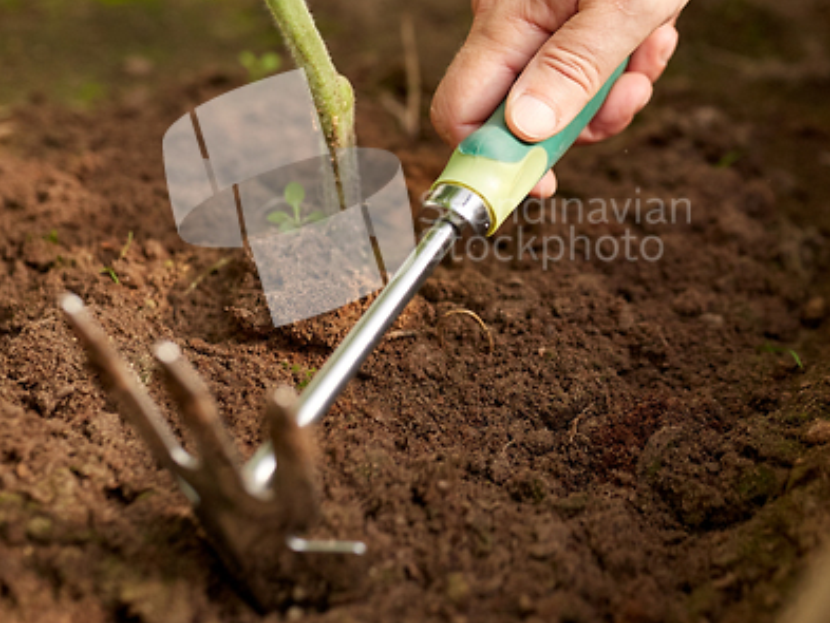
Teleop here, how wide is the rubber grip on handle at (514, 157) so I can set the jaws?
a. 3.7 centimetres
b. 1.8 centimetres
a. 3.7 centimetres

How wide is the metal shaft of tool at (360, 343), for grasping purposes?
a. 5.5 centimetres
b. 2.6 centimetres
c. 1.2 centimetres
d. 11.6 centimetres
c. 1.2 centimetres

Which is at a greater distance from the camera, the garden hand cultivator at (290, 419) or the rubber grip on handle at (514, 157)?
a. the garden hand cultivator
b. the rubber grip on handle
b. the rubber grip on handle

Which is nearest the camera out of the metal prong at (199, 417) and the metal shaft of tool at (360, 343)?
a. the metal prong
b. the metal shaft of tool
a. the metal prong

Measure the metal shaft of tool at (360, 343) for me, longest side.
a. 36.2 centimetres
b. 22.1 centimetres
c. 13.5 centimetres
c. 13.5 centimetres

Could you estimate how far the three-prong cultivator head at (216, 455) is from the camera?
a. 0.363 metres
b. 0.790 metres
a. 0.363 metres

